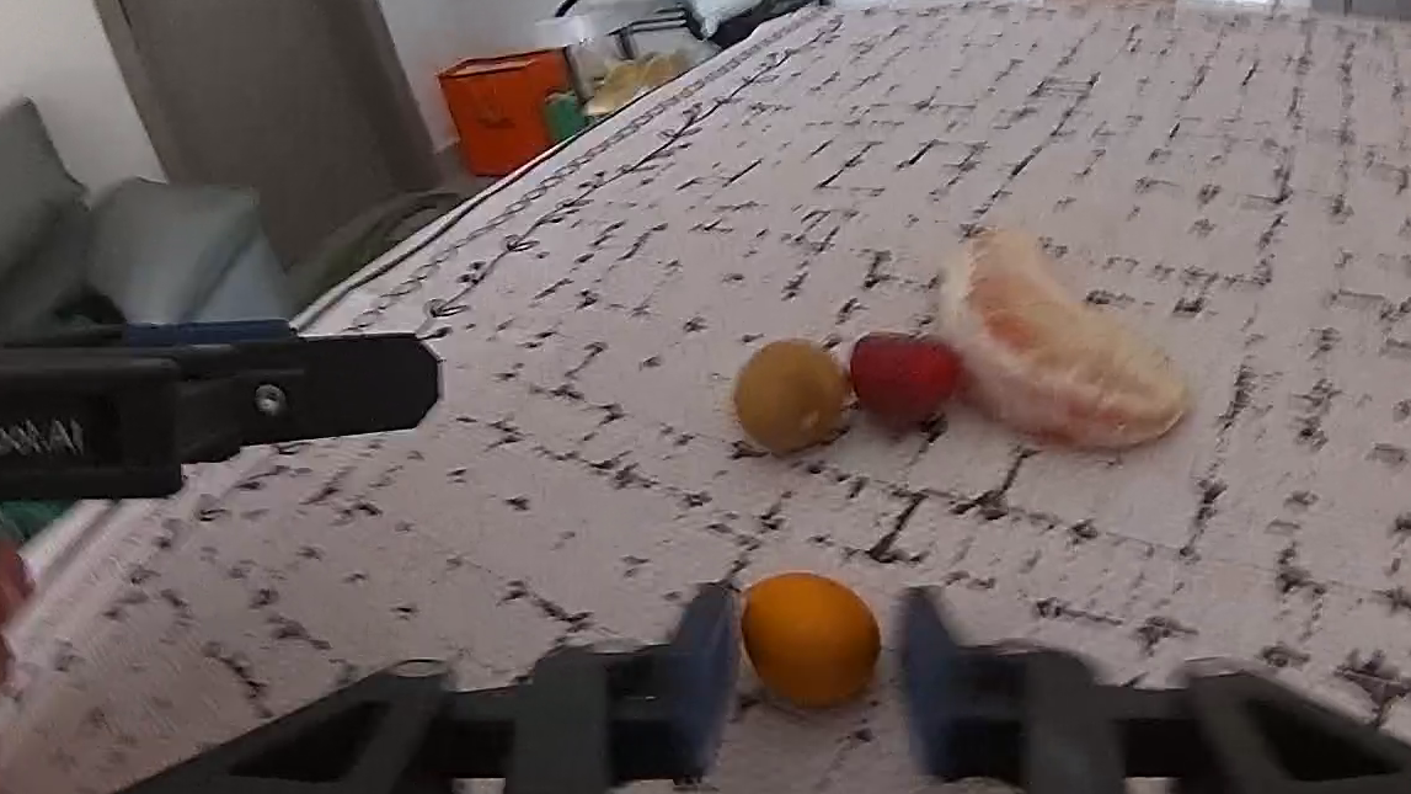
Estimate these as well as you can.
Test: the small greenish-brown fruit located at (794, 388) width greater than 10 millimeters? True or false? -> true
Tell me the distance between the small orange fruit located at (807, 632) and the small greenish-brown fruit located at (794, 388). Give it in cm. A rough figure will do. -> 9 centimeters
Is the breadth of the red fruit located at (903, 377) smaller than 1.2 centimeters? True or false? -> false
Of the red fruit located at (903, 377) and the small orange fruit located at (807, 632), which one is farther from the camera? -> the red fruit
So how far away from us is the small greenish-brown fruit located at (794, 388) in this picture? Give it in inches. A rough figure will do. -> 8 inches
